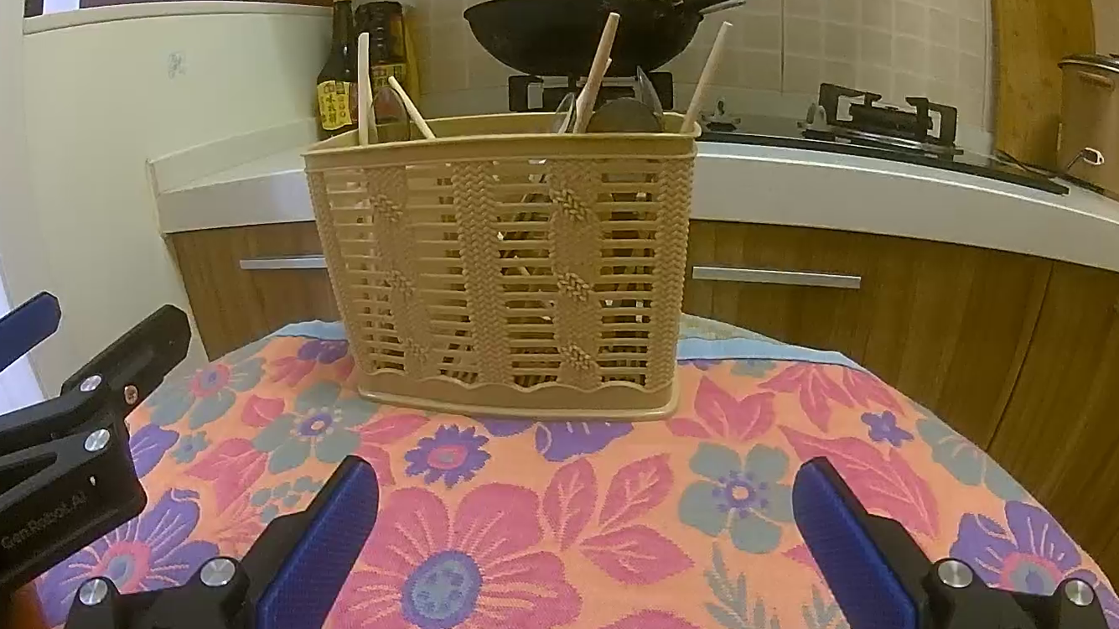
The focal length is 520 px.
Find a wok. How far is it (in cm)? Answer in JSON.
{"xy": [547, 34], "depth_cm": 52.6}
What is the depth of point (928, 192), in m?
0.334
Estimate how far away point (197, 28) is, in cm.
45.7
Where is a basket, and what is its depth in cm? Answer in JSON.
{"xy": [505, 266], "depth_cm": 22.8}
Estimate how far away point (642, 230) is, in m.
0.217
